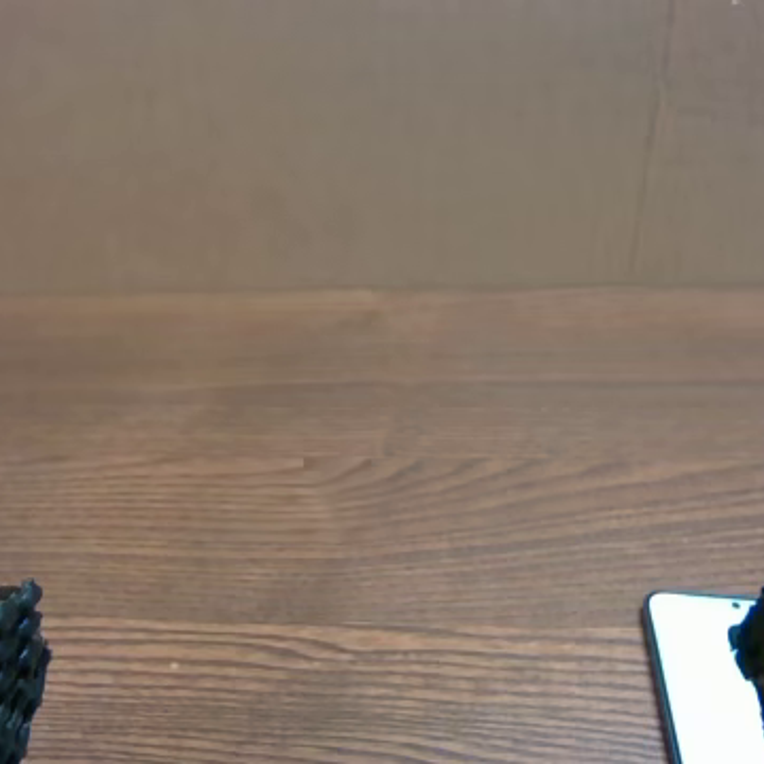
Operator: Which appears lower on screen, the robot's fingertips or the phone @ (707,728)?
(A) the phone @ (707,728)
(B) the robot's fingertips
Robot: A
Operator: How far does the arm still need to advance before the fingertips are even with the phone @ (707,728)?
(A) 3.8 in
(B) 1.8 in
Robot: A
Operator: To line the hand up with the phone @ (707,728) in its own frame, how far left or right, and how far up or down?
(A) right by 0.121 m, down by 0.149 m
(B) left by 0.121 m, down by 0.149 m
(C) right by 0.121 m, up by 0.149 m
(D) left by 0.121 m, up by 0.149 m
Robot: A
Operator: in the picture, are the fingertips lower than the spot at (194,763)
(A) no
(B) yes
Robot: A
